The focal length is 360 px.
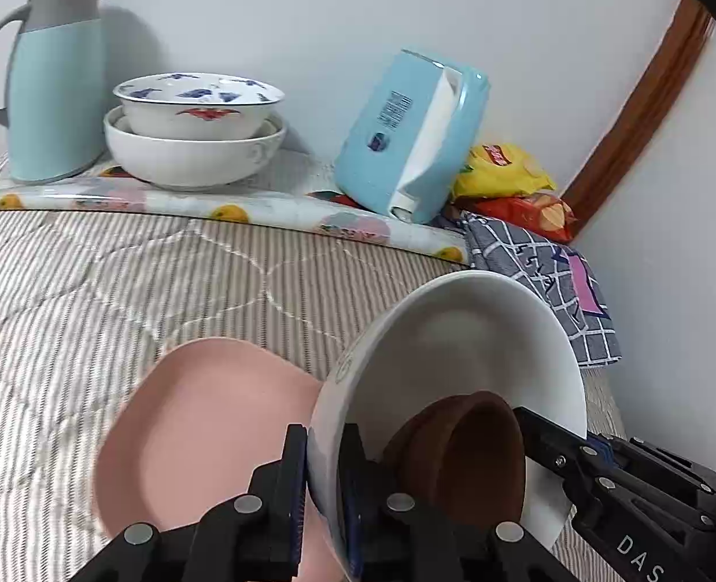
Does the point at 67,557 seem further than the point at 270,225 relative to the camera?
No

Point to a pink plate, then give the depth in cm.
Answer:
[206,434], 17.8 cm

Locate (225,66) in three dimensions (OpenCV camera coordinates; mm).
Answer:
(-156, -296, 368)

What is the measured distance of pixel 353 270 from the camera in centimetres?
34.9

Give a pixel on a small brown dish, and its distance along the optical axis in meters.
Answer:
[476, 456], 0.124 meters

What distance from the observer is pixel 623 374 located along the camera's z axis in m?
0.509

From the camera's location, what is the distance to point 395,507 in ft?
0.230

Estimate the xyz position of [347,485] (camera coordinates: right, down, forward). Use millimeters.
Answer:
(-2, 48, 80)

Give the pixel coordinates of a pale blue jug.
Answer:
[49,80]

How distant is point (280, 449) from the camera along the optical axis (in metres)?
0.193

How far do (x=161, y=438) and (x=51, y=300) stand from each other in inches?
6.27

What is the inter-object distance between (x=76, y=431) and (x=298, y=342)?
17.6 centimetres

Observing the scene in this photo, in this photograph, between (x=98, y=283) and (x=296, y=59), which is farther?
(x=296, y=59)

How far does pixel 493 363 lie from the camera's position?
15.1 cm

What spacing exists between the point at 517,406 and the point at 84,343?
0.275 meters

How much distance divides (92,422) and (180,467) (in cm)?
7.3

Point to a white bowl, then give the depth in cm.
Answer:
[465,346], 14.8 cm

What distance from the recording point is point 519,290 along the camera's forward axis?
0.409ft

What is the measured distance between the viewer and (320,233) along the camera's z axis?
1.166 ft

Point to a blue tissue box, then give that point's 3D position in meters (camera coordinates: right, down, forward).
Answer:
(408, 133), at (0.056, -0.169, 0.351)

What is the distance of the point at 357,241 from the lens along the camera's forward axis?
381 mm

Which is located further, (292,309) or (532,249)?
(532,249)
